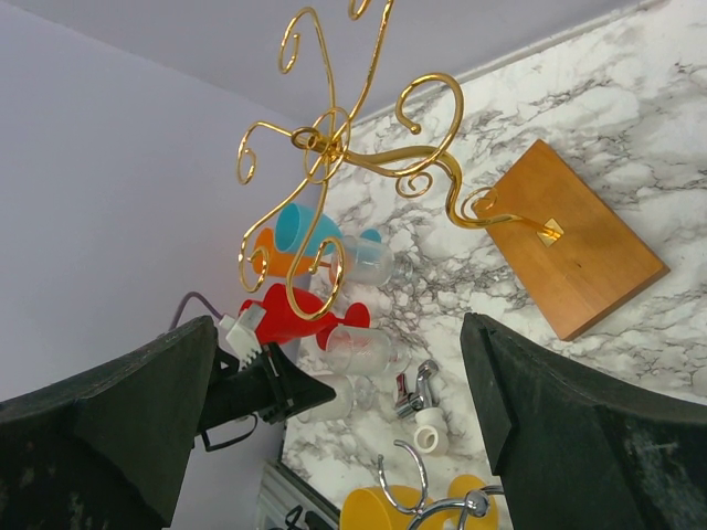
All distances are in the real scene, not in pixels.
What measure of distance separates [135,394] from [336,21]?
0.64 metres

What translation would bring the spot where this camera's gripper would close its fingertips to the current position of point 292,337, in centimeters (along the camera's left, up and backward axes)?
(9.7, -9.0, -53.8)

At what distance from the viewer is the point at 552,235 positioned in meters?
0.48

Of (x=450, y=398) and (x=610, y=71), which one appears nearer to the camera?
(x=610, y=71)

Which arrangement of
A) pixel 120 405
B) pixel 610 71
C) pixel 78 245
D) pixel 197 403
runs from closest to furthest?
pixel 120 405, pixel 197 403, pixel 610 71, pixel 78 245

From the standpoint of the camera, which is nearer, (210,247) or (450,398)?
(450,398)

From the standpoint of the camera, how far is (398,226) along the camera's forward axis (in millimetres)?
733

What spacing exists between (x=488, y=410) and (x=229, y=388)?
1.522 feet

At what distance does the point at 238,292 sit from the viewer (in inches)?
34.91

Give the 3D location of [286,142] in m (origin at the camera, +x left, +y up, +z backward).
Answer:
(0.154, 0.275, -0.951)

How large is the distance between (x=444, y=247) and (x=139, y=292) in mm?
546

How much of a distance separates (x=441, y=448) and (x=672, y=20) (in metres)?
0.54

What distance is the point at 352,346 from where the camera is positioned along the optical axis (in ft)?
2.03

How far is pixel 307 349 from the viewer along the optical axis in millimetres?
891

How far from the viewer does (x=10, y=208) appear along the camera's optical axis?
67.0 cm

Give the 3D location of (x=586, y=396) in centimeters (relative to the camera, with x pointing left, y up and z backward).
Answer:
(-4.1, -2.3, -7.6)

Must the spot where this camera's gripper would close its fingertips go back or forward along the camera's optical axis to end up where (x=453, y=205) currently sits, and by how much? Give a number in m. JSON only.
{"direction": "forward", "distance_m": 0.250}

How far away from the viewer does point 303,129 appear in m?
0.30

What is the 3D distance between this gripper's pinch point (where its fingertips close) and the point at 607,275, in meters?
0.38

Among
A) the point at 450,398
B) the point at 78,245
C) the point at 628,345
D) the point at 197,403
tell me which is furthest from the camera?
the point at 78,245

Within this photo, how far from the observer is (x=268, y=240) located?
29.09 inches

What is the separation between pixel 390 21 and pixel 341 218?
14.89 inches

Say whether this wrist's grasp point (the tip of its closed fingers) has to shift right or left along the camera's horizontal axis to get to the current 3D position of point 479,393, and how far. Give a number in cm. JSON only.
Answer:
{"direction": "right", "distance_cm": 4.3}

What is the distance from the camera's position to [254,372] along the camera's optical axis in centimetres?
55.7

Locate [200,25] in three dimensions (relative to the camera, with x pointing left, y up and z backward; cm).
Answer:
(24.5, 37.9, -67.1)

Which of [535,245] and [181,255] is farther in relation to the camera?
[181,255]

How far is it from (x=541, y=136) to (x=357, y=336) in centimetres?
36.3
